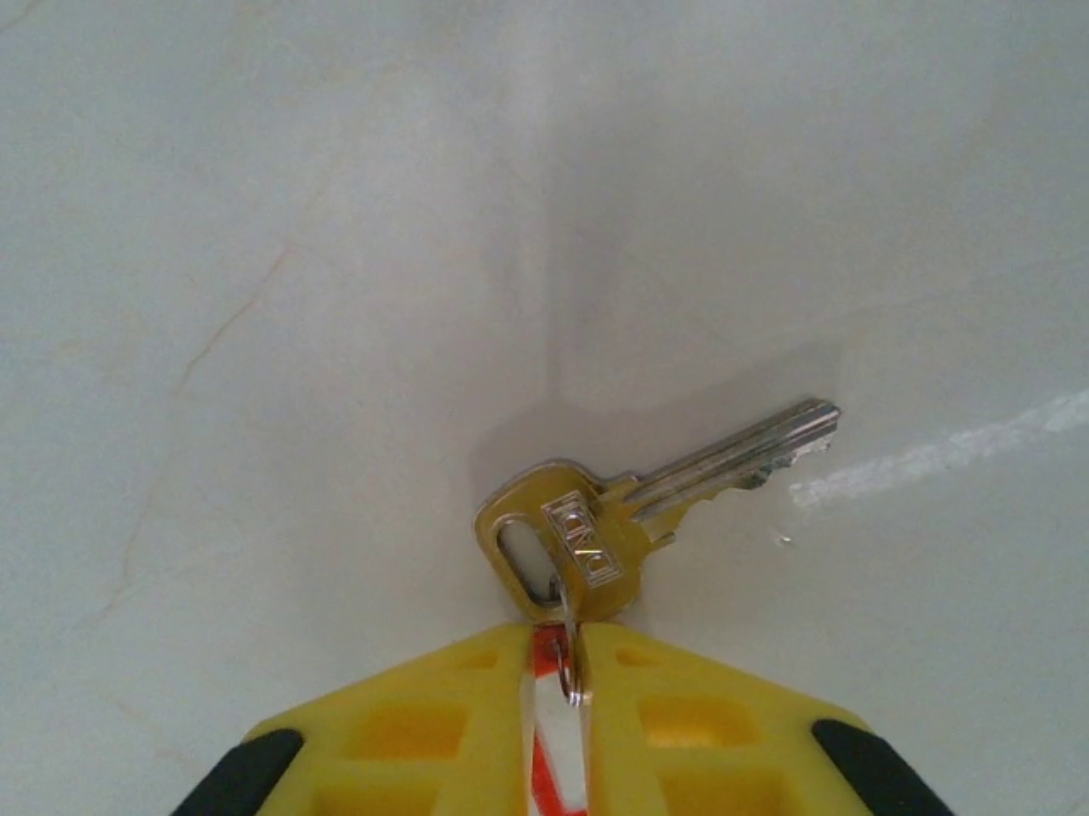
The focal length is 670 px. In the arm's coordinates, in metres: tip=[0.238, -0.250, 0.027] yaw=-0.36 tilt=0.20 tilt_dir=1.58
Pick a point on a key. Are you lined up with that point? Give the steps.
Key: pixel (655, 502)
Where the gripper would land: (560, 624)
Offset right in the picture ≈ 0.013 m
Offset up in the picture ≈ 0.021 m
Picture right, in the arm's axes = (cos(yaw), sin(yaw)) = (cos(-0.36), sin(-0.36)) = (0.936, -0.352)
Picture up, in the arm's axes = (-sin(yaw), cos(yaw)) = (0.352, 0.936)
Move = offset right * picture right + offset up * picture up = 0.013 * (0.936, -0.352) + 0.021 * (0.352, 0.936) = (0.020, 0.015) m
Target = tip + move = (0.238, -0.250) + (0.020, 0.015) = (0.258, -0.235) m
Distance to move = sqrt(0.020^2 + 0.015^2) = 0.025 m
Lined up (within 0.02 m)? 0.025 >= 0.02, so no
